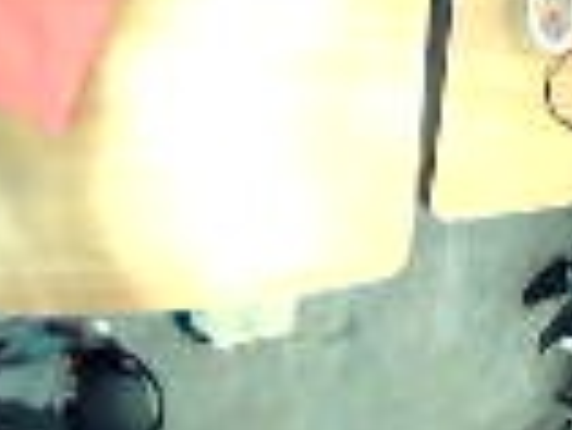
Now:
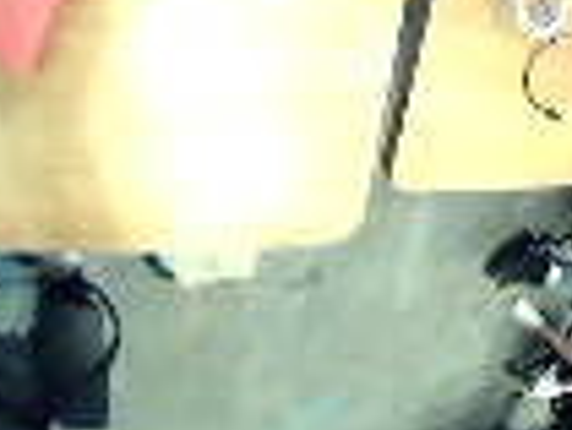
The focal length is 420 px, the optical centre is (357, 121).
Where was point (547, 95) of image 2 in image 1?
[570, 109]
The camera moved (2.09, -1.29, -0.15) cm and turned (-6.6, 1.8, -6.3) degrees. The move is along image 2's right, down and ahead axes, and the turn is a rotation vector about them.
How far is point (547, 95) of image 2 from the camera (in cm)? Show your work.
Match in image 1: (570, 109)
Lens distortion: too large to triangulate
Estimated depth ≈ 58.3 cm
